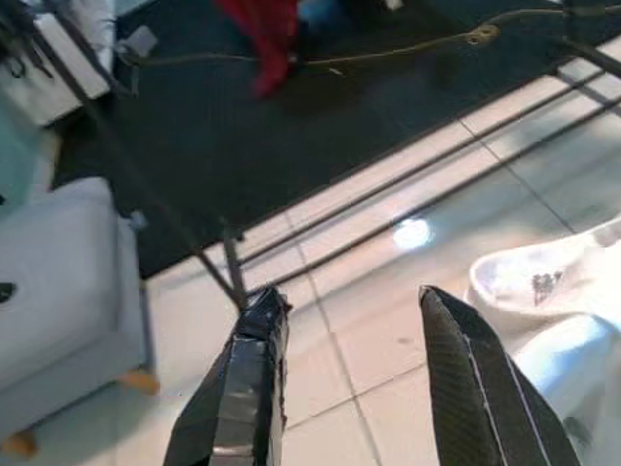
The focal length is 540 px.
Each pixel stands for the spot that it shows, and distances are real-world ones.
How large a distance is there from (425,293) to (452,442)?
0.103 ft

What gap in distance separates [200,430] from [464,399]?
0.126 feet

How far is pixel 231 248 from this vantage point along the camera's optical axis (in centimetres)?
116.9

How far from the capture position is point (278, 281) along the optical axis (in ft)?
3.937

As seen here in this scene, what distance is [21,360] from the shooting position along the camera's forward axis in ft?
3.004

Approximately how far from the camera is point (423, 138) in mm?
1334

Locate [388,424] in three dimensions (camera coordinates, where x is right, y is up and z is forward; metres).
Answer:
(0.133, -0.327, 0.912)

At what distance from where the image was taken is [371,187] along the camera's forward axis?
1288 millimetres

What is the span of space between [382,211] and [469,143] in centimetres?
27.2

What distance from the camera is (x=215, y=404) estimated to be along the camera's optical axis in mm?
75

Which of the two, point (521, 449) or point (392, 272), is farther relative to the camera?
point (392, 272)

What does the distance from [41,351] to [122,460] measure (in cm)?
28.8

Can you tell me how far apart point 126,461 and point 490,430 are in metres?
1.124

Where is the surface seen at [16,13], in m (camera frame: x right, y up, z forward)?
(-0.462, 0.344, 0.825)

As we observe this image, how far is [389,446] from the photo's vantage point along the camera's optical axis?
88.8 centimetres

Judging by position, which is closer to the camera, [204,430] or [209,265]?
[204,430]

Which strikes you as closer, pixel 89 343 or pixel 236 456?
pixel 236 456

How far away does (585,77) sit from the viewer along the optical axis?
1.261 meters

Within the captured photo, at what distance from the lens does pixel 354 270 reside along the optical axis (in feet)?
3.762

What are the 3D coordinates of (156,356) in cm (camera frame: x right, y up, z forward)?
(-34.4, -27.7, 119.2)

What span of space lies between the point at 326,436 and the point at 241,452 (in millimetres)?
929

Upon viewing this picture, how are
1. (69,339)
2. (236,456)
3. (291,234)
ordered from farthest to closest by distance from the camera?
(291,234) > (69,339) > (236,456)

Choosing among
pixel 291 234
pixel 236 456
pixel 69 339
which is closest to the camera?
pixel 236 456
